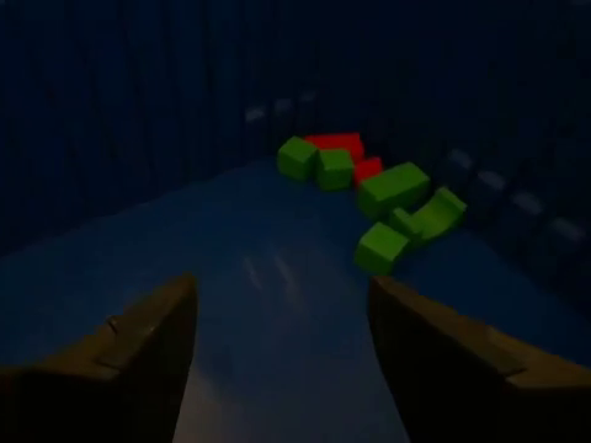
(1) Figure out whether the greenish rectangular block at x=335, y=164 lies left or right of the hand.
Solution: right
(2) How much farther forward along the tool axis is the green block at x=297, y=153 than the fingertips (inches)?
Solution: 11.9
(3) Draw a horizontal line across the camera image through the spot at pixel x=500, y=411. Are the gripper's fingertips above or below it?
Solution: above
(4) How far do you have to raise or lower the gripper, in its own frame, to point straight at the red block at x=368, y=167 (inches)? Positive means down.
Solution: 1.3
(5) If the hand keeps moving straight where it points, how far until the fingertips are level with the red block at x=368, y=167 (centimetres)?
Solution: 30.2
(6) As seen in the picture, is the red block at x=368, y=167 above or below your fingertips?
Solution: above
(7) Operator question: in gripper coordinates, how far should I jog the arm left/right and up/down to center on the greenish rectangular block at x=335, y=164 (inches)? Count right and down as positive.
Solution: [3.1, 1.1]
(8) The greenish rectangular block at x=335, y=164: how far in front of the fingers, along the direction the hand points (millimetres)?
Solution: 290
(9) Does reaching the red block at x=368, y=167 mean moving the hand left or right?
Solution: right
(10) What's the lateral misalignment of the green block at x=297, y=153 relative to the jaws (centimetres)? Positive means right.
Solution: 4.4
